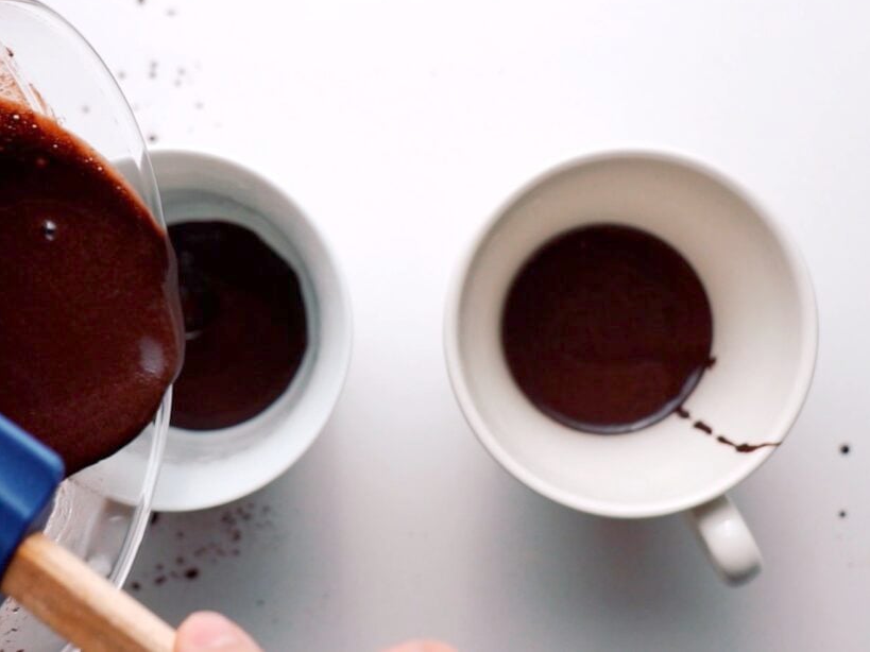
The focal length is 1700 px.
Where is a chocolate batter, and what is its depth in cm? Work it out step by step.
Location: (607, 329)
Edges: (508, 298), (712, 362)
Span in the image = √((712 - 508)² + (362 - 298)²) = 214 px
True span ≈ 5.6 cm
Distance = focal length · true span / span in the image = 1700 · 5.6 / 214 = 44.5 cm
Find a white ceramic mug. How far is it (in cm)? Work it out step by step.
Location: (725, 390)
Edges: (591, 156), (725, 577)
Span in the image = √((725 - 591)² + (577 - 156)²) = 442 px
True span ≈ 11.0 cm
Distance = focal length · true span / span in the image = 1700 · 11.0 / 442 = 42.3 cm
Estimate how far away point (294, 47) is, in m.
0.445
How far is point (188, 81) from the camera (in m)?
0.445
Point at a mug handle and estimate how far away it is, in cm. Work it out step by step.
Location: (726, 538)
Edges: (704, 503), (749, 580)
Span in the image = √((749 - 704)² + (580 - 503)²) = 89 px
True span ≈ 2.1 cm
Distance = focal length · true span / span in the image = 1700 · 2.1 / 89 = 40.1 cm
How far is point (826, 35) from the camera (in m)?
0.455
